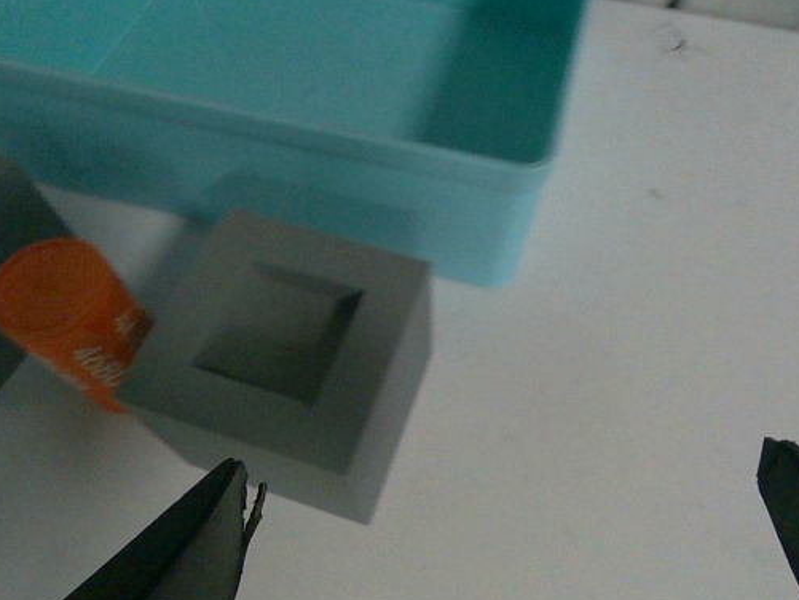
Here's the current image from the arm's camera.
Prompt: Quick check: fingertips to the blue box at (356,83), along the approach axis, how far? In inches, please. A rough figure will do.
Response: That'd be 14in.

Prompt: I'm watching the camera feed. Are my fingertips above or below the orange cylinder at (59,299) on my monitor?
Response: The fingertips appear below the orange cylinder at (59,299) in the photo.

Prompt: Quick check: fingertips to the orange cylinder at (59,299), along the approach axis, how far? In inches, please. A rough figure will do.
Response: That'd be 5in.

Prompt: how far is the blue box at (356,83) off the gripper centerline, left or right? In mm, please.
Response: Just about 55mm to the left.

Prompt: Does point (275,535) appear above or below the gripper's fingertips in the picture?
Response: In the picture, point (275,535) is below the gripper's fingertips.

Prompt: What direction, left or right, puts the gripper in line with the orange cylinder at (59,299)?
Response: The orange cylinder at (59,299)? left.

